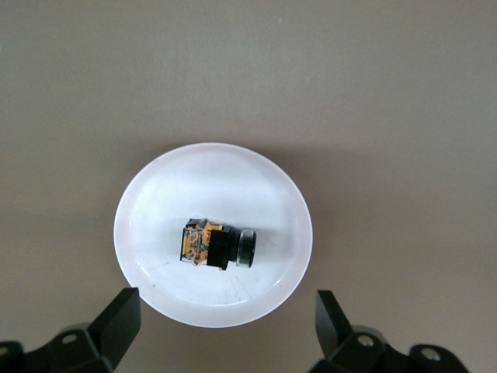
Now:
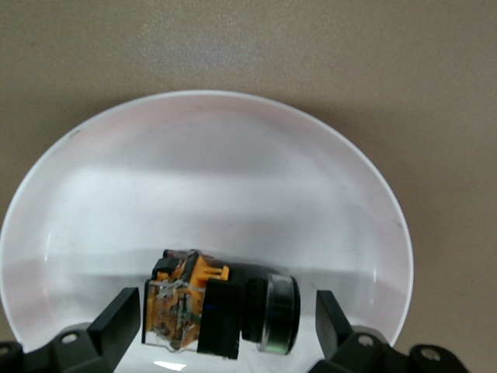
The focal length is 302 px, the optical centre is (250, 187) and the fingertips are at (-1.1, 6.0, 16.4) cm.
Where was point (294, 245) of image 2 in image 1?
[256, 215]
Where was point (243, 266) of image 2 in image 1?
[230, 226]
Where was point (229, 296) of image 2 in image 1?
[222, 236]
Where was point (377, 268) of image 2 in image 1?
[297, 228]
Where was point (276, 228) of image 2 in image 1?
[247, 207]
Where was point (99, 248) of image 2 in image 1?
[157, 217]
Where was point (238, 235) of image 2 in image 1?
[227, 210]
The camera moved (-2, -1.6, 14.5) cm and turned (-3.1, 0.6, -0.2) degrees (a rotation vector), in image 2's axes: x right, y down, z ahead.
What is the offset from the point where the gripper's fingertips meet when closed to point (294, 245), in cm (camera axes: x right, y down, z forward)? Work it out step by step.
Same point in image 1: (256, 215)
Lens distortion: small
Without the rotation = (256, 215) rotated by (3.1, -0.6, 0.2) degrees = (253, 199)
Shift in y = 199 - 245 = -46 px
Pixels from centre = 199 - 187 = 12 px
Depth = (focal length * move down - pixels from centre * move ahead) / shift = (302 * (-1.6) - 12 * 14.5) / (-46) = (-483.2 - 174) / (-46) = -657.2 / (-46) = 14.3 cm
Right of the camera = (x - centre x) * depth / focal length = (294 - 250) * 14.3 / 302 = 2.1 cm
Down from the camera = (y - centre y) * depth / focal length = (245 - 187) * 14.3 / 302 = 2.7 cm
From the fingertips = (right, down, depth) - fingertips = (2.1, 2.7, 14.3) - (-1.1, 6.0, 16.4) = (3.2, -3.3, -2.1) cm
Between the fingers? no
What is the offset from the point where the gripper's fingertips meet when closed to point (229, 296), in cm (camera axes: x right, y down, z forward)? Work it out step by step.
Same point in image 1: (222, 236)
Lens distortion: small
Without the rotation = (222, 236) rotated by (3.1, -0.6, 0.2) degrees = (219, 219)
Shift in y = 219 - 296 = -77 px
Pixels from centre = 219 - 187 = 32 px
Depth = (focal length * move down - pixels from centre * move ahead) / shift = (302 * (-1.6) - 32 * 14.5) / (-77) = (-483.2 - 464) / (-77) = -947.2 / (-77) = 12.3 cm
Right of the camera = (x - centre x) * depth / focal length = (229 - 250) * 12.3 / 302 = -0.9 cm
Down from the camera = (y - centre y) * depth / focal length = (296 - 187) * 12.3 / 302 = 4.4 cm
From the fingertips = (right, down, depth) - fingertips = (-0.9, 4.4, 12.3) - (-1.1, 6.0, 16.4) = (0.2, -1.6, -4.1) cm
Between the fingers? no
